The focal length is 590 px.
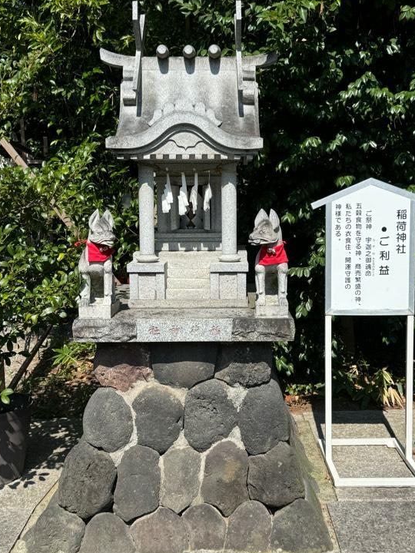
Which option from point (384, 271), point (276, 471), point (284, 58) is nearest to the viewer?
point (276, 471)

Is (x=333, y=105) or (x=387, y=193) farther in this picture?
(x=333, y=105)

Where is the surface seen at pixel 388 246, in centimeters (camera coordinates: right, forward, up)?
(152, 496, 26)

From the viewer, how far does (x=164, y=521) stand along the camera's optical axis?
413 cm

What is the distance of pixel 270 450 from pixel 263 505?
39 cm

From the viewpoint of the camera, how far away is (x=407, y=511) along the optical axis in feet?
14.5

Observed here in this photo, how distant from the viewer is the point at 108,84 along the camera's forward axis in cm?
725

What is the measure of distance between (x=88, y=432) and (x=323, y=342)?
3.71 meters

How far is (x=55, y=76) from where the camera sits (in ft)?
23.0

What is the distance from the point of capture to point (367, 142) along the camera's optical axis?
6.21m

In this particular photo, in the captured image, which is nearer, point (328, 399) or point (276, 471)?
point (276, 471)

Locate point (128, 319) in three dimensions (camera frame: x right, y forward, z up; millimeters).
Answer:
(-560, 4218, -304)

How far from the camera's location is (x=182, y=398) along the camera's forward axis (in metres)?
4.28

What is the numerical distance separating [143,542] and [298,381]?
3858 mm

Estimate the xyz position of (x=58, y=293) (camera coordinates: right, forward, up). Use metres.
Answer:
(-1.22, 4.89, -0.14)

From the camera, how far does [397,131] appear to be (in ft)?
20.6

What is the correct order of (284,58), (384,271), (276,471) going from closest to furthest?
1. (276,471)
2. (384,271)
3. (284,58)

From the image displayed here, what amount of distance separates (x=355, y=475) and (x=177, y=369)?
2010 mm

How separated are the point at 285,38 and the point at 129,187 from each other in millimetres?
2576

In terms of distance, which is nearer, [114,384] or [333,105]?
[114,384]

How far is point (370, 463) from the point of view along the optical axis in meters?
5.33

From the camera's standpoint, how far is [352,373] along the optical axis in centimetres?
734

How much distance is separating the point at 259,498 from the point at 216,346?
1.12 m
